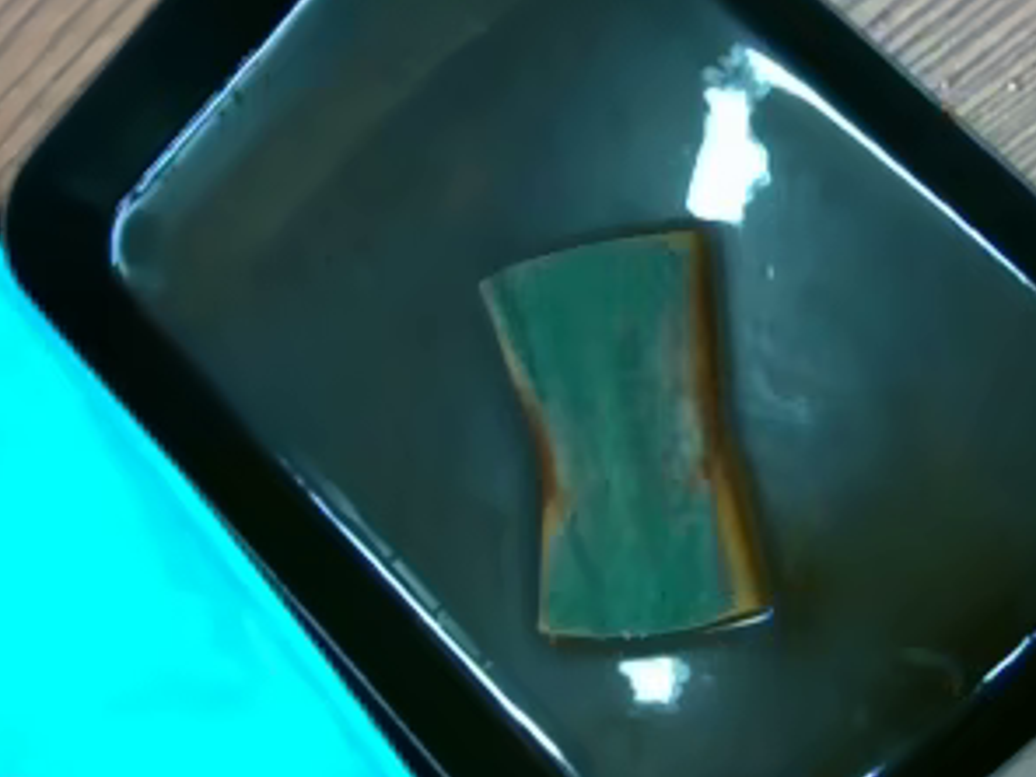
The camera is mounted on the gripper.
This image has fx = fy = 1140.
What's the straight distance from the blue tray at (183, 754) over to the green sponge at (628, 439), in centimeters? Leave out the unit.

16.4

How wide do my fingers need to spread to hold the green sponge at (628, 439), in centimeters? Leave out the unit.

4.8

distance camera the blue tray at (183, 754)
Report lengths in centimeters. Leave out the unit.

32.6

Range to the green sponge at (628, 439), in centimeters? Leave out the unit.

27.6

